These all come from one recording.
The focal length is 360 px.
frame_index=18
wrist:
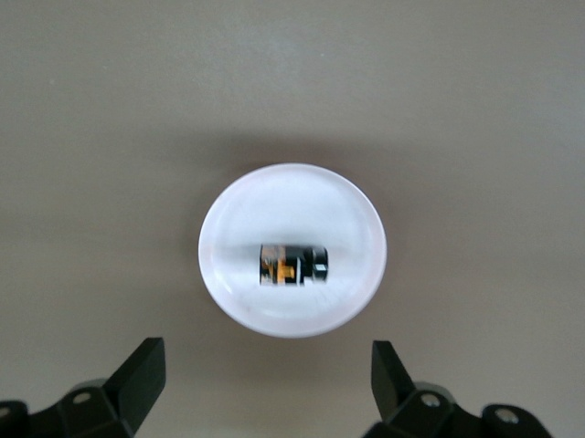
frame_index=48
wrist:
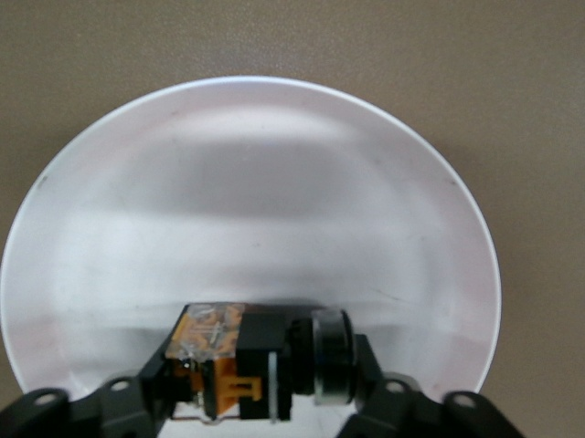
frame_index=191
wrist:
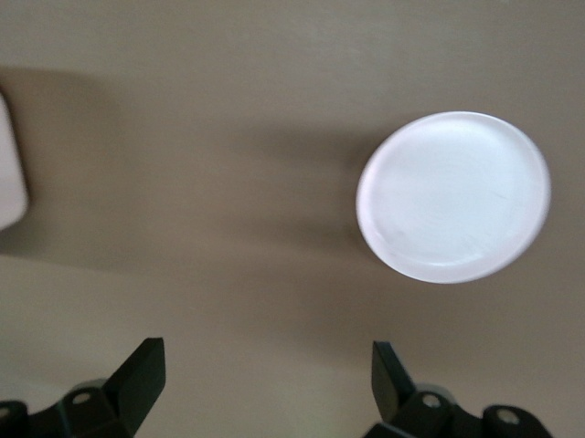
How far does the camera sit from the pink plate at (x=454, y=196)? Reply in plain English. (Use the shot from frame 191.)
In camera coordinates, the pink plate at (x=454, y=196) has a depth of 38 centimeters.
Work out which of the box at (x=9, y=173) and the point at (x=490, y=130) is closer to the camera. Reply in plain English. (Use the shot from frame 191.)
Of the two, the box at (x=9, y=173) and the point at (x=490, y=130), the one nearest the camera is the point at (x=490, y=130).
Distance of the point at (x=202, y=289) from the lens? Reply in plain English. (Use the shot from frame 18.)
The camera is separated from the point at (x=202, y=289) by 38 centimeters.
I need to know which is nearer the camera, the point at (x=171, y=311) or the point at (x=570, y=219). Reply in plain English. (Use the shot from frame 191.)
Of the point at (x=171, y=311) and the point at (x=570, y=219), the one in front from the camera's view is the point at (x=570, y=219).
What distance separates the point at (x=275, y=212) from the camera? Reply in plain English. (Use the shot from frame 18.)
The range from the camera to the point at (x=275, y=212) is 35 centimeters.
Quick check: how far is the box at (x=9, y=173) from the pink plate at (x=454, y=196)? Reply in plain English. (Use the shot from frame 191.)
Measured point to point, the box at (x=9, y=173) and the pink plate at (x=454, y=196) are 52 centimeters apart.
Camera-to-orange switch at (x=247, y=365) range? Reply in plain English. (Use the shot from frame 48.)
The orange switch at (x=247, y=365) has a depth from the camera of 12 centimeters.
